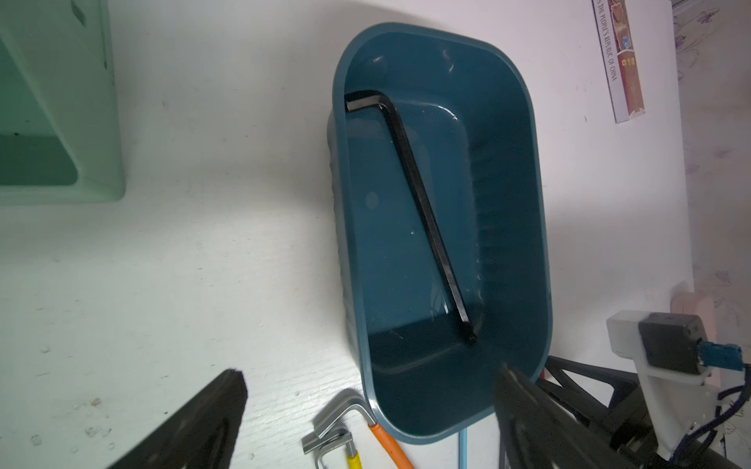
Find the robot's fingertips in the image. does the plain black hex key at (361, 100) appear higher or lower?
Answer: higher
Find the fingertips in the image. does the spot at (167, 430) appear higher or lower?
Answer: lower
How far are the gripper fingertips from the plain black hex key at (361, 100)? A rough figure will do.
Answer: ~19 cm
